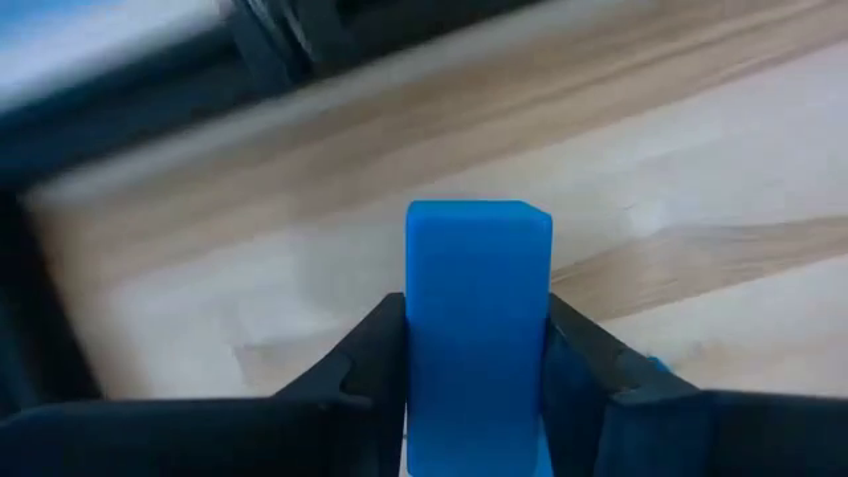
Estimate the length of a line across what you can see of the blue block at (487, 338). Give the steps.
True span ~ 2.8 cm
Opposite edges: (408, 338), (543, 338)
Apparent span = 543 - 408 = 135 px
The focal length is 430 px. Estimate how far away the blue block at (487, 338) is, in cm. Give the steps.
Depth = focal length * true span / apparent span = 430 * 2.8 / 135 = 8.9 cm
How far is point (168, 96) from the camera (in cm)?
12.2
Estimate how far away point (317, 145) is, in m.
0.131
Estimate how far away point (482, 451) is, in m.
0.089
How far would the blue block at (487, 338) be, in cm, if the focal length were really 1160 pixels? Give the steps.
Depth = focal length * true span / apparent span = 1160 * 2.8 / 135 = 24.1 cm
